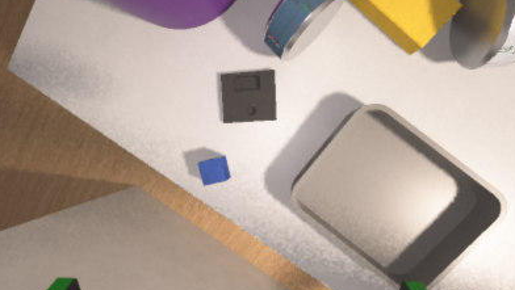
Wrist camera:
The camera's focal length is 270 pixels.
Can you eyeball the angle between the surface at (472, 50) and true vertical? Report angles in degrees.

0

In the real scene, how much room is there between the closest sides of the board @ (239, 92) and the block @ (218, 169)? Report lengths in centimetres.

4

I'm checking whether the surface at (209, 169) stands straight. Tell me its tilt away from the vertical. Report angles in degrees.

90

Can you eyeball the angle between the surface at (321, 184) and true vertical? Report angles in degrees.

90

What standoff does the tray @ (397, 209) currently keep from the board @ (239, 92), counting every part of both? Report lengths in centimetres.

6

